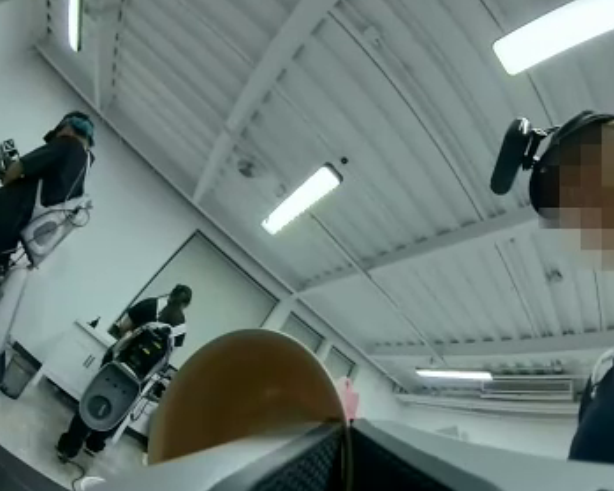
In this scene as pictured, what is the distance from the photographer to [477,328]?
273.4cm

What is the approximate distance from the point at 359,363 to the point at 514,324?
2.761 meters

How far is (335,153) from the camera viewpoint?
2246mm

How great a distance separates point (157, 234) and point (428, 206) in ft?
10.738

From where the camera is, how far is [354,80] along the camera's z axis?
1.739 metres

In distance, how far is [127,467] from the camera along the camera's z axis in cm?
157.1

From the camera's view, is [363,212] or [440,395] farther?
[440,395]

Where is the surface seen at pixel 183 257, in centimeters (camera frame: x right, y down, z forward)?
(-171.1, 13.7, 357.8)

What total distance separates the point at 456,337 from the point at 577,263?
188.8cm

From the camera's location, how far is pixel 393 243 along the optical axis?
8.516 ft

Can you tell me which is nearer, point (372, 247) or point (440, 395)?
point (372, 247)

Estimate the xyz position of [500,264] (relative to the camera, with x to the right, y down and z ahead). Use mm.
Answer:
(1746, 124, 2047)

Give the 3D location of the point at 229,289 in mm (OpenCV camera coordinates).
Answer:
(-1132, 619, 3781)

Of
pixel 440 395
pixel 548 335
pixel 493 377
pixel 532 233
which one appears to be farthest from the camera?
pixel 440 395

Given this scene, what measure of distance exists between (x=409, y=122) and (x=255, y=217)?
7.362ft

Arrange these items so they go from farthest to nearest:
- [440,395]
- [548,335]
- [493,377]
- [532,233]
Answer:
[440,395] > [493,377] > [548,335] > [532,233]

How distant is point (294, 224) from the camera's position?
10.422 feet

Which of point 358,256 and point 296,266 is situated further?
point 296,266

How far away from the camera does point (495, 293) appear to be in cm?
226.6

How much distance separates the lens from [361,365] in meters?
4.370

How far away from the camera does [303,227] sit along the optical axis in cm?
313.6

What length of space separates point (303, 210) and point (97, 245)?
2.603m

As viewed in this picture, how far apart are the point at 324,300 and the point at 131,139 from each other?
142.38 inches
